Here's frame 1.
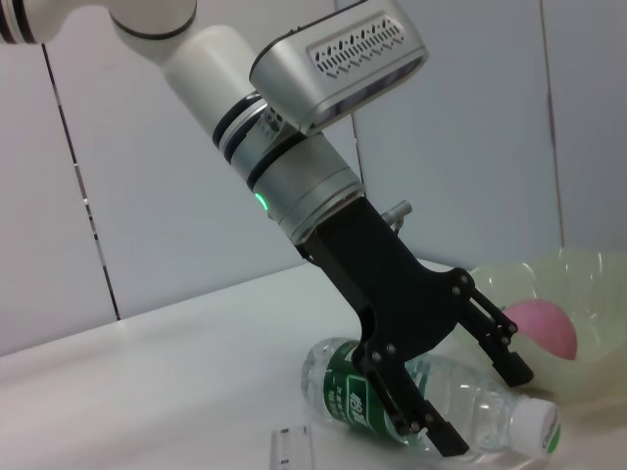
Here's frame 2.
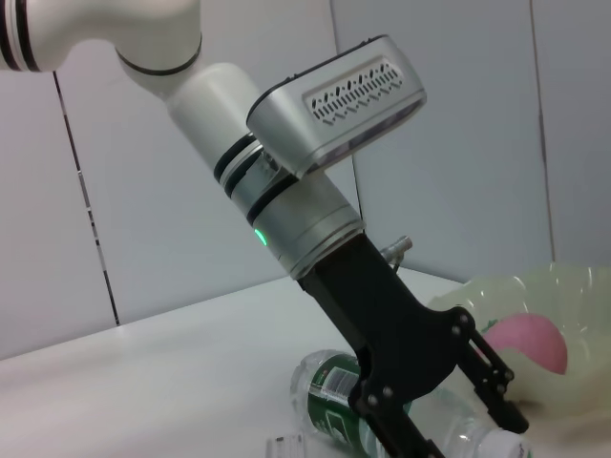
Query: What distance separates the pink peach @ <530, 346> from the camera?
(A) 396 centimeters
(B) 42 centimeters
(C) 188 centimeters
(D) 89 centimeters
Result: B
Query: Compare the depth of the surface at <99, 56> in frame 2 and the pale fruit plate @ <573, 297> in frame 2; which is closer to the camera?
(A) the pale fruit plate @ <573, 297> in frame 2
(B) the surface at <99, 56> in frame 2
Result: A
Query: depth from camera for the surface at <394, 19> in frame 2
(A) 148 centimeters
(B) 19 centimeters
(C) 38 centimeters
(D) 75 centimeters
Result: D
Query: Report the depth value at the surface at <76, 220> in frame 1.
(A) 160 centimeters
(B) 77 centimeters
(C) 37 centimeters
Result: B
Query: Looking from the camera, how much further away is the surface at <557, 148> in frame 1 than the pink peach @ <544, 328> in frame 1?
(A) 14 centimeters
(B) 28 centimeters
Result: A
